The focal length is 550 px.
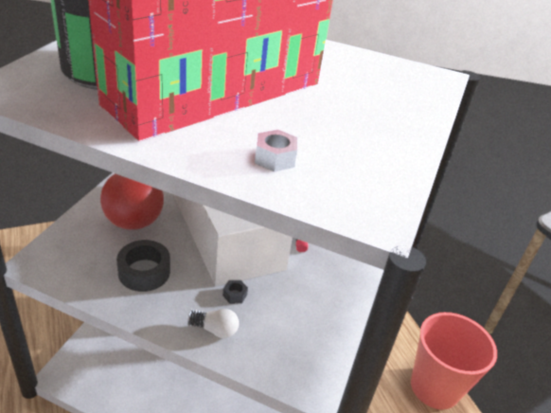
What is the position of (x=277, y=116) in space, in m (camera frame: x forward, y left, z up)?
(0.399, -0.002, 0.065)

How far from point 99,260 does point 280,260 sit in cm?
16.8

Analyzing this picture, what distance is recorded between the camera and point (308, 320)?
1.575 ft

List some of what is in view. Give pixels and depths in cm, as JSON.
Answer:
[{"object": "bulb", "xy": [215, 321], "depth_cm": 44.3}, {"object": "nut", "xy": [235, 287], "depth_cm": 49.5}]

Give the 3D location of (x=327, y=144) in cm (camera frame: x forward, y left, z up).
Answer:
(37.6, -3.5, 4.2)

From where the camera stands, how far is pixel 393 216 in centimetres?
32.2

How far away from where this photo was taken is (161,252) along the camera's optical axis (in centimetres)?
49.7

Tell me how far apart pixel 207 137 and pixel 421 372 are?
40.3cm

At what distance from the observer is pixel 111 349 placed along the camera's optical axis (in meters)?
0.637

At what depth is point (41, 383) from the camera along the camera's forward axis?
0.592m

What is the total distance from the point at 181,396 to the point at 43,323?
0.677 ft

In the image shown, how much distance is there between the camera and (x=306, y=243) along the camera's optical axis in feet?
1.774

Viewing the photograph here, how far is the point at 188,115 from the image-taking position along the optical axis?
0.369 m

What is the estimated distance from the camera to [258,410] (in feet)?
1.968
